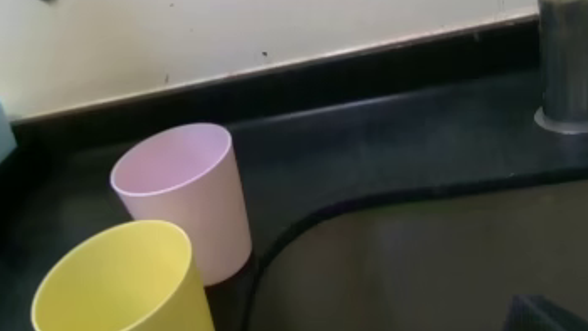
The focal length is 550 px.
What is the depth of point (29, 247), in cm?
45.1
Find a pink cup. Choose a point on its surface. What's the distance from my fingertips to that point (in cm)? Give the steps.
Where the fingertips would meet: at (236, 313), depth ≈ 9.7 cm
Pink cup: at (148, 178), depth ≈ 35.1 cm
Ahead = object depth - fingertip depth = 35.1 - 9.7 = 25.4 cm
Right of the fingertips ≈ -5.5 cm
Down from the fingertips ≈ 0.4 cm
Total distance = sqrt(ahead^2 + right^2 + down^2) = sqrt(25.4^2 + (-5.5)^2 + 0.4^2) = 26.0 cm
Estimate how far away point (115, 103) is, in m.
0.54
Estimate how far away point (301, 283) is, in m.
0.35
